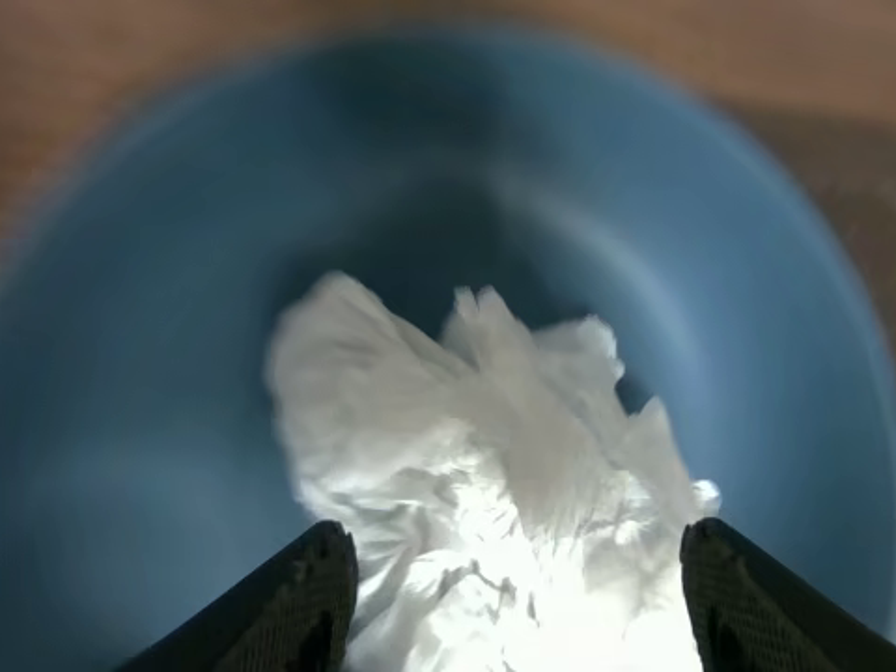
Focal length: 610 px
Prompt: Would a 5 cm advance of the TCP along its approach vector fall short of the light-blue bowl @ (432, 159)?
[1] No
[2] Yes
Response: 2

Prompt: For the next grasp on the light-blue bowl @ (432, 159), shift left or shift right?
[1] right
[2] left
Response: 2

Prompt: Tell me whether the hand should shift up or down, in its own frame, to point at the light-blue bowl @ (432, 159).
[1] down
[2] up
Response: 2

